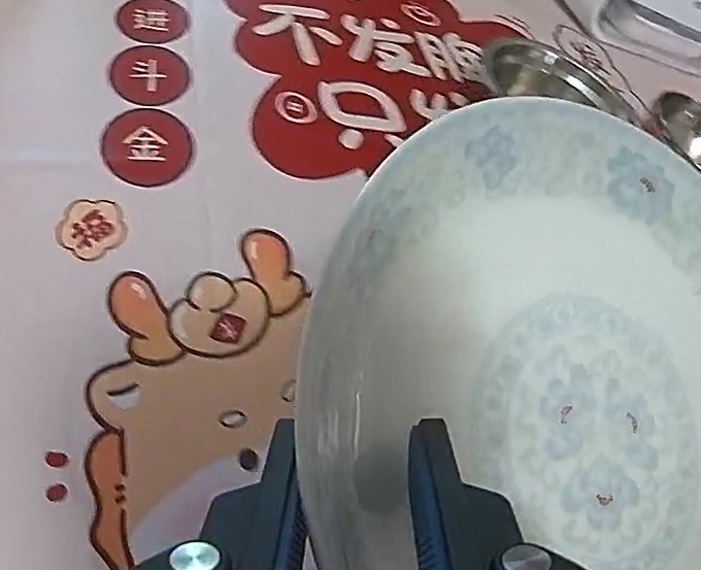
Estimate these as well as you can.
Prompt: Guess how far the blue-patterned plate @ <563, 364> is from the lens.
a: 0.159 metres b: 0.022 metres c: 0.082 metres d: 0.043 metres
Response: a

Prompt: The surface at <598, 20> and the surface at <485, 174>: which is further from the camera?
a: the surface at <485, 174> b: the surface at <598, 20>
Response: b

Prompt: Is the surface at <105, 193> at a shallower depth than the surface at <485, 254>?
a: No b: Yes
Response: a

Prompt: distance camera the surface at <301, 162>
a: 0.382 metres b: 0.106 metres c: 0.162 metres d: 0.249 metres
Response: a

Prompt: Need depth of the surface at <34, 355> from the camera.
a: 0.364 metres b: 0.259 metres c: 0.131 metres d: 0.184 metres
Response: b

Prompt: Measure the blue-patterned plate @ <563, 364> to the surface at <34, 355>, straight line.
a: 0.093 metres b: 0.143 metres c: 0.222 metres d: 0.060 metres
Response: c

